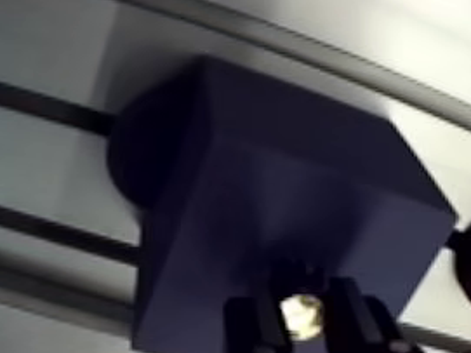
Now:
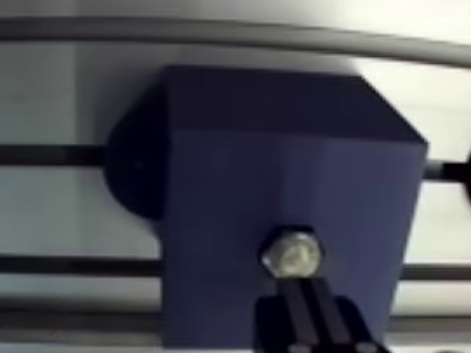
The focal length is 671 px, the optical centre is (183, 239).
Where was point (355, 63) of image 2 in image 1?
[386, 104]
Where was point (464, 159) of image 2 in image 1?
[463, 228]
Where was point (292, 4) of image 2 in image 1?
[345, 28]
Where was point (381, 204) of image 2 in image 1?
[390, 255]
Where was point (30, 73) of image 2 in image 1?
[59, 19]
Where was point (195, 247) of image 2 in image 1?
[193, 249]
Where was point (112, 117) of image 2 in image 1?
[129, 88]
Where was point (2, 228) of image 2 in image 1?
out of view
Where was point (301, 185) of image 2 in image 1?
[320, 215]
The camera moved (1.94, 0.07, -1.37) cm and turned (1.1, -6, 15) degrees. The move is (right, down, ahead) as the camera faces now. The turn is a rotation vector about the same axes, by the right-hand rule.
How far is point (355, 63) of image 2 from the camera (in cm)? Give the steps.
Same point in image 1: (386, 104)
Lens distortion: too large to triangulate
Depth: about 24.0 cm
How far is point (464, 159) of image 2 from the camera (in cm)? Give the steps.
Same point in image 1: (463, 228)
Lens distortion: too large to triangulate
Depth: about 26.1 cm
